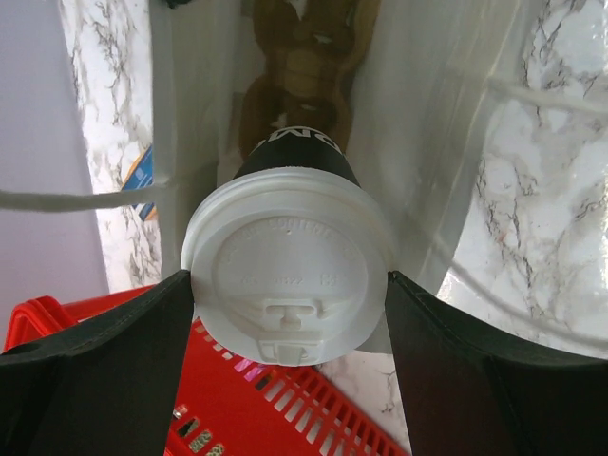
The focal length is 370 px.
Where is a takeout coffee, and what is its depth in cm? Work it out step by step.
Position in the image: (286, 256)
Endpoints: (198, 316), (374, 201)
Span in pixels = √((374 - 198)² + (316 - 201)²) = 210 px
Actual span ≈ 8.2 cm
Depth = focal length · actual span / span in pixels = 370 · 8.2 / 210 = 14.4 cm
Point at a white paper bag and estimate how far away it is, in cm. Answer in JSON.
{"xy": [437, 123], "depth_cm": 34.9}
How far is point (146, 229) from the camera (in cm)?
58.4
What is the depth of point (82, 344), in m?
0.077
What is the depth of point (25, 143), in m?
0.545
